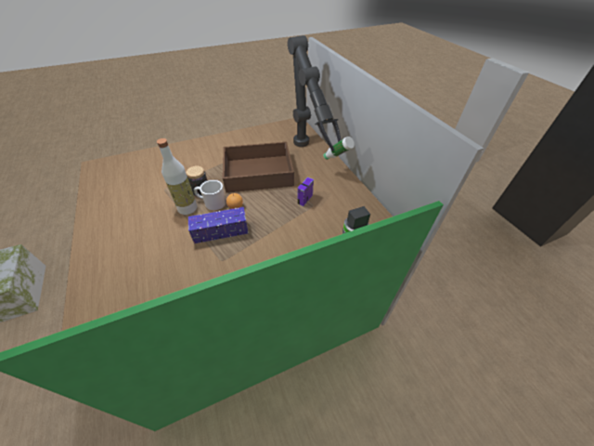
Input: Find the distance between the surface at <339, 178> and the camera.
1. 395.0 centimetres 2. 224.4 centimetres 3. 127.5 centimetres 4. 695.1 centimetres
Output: 3
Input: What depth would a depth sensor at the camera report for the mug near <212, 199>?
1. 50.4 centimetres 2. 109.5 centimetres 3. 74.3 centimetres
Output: 2
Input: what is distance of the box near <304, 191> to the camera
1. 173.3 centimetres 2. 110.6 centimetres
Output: 2
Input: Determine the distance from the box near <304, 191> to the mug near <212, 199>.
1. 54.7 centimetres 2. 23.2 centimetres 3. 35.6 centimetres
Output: 3
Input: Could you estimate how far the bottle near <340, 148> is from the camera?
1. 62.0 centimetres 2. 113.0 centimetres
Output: 2
